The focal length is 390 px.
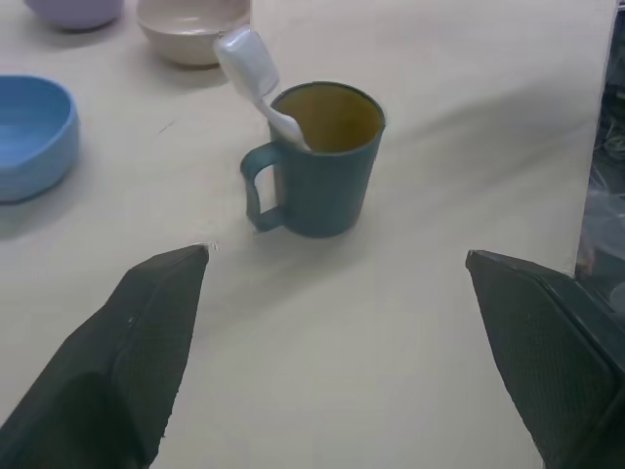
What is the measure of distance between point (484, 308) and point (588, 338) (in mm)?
33

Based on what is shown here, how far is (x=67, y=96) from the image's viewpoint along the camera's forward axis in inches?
12.87

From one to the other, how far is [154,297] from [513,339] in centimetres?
7.2

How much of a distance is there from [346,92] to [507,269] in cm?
21.8

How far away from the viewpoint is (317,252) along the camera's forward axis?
11.95 inches

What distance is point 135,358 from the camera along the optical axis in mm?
62

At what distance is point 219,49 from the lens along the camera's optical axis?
0.685ft

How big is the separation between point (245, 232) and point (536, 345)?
0.851 feet

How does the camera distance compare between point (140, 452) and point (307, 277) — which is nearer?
point (140, 452)

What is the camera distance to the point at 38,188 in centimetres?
29.9

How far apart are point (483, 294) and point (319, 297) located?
0.193m

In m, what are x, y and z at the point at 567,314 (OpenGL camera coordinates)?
(0.044, -0.013, -0.065)

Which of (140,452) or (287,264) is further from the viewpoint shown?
(287,264)

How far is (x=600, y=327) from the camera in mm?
62

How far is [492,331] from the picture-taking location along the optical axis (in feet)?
0.292

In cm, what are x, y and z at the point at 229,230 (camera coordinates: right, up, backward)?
(-6.7, 0.5, -31.2)

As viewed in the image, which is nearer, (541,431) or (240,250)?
(541,431)

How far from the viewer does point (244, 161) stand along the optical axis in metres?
0.254

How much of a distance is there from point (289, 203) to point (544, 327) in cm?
22.2

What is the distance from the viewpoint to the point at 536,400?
0.235 feet

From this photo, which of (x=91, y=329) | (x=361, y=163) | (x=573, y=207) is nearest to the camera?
(x=91, y=329)

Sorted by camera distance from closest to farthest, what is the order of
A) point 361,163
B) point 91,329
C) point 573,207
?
1. point 91,329
2. point 361,163
3. point 573,207

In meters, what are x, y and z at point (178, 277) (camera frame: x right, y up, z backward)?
(-0.028, -0.009, -0.081)
